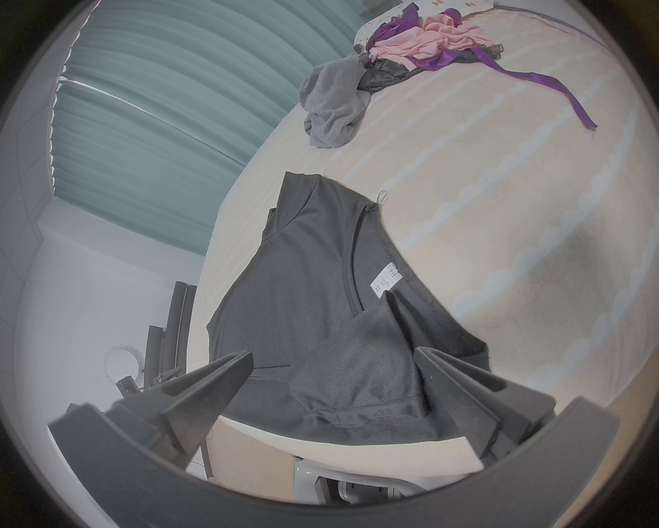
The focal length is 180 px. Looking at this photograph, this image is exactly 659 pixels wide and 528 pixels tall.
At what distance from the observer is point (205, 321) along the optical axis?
0.61 meters

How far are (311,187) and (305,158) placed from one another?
0.16 m

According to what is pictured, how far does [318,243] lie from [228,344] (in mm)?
340

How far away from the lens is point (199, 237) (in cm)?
221.9

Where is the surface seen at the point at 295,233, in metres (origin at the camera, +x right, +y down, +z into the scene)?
(-0.056, -0.050, 0.294)

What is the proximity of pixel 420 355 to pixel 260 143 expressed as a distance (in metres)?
1.80

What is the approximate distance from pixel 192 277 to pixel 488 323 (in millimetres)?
3014

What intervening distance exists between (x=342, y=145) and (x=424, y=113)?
0.514 feet

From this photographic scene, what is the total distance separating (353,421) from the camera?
0.13 meters

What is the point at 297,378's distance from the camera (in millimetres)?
195

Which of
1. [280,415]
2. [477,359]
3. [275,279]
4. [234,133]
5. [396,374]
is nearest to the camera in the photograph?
[477,359]

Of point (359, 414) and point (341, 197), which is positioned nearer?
point (359, 414)

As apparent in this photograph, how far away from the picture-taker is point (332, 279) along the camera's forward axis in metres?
0.21

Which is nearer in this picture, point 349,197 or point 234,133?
point 349,197

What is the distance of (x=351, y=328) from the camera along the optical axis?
173 millimetres

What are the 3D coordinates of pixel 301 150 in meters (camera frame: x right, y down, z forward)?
(-0.077, -0.321, 0.448)

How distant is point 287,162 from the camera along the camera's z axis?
1.618 feet

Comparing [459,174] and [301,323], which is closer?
[459,174]

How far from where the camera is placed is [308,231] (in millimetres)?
270

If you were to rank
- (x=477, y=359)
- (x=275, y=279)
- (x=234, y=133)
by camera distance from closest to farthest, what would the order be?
1. (x=477, y=359)
2. (x=275, y=279)
3. (x=234, y=133)

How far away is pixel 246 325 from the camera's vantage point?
33.0cm

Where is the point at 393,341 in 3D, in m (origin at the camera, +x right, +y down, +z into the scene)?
(0.056, 0.067, 0.141)

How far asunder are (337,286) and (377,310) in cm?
5.9
